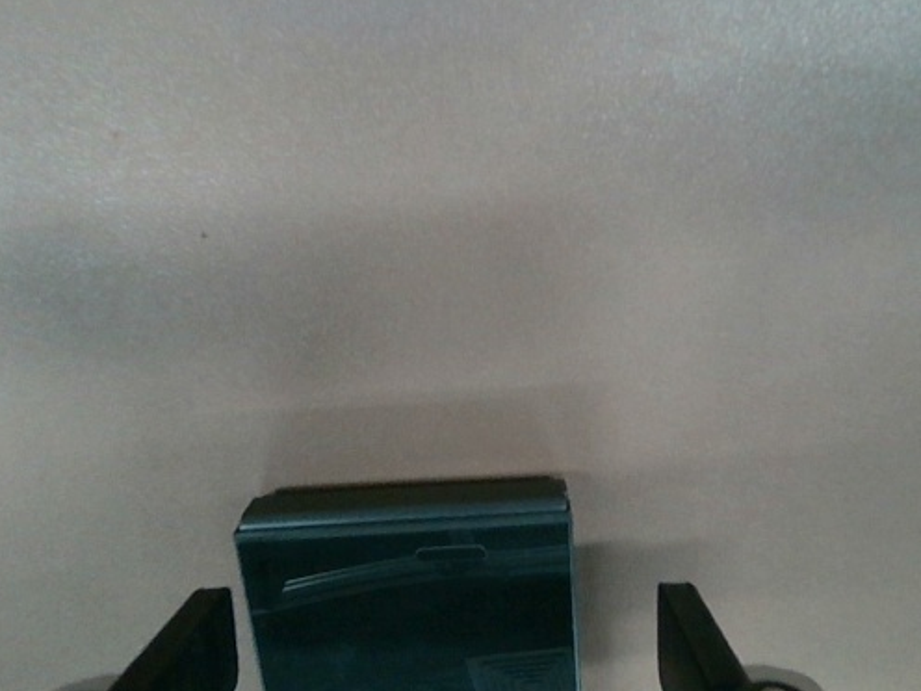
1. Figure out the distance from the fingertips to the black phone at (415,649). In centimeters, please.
1.4 cm.
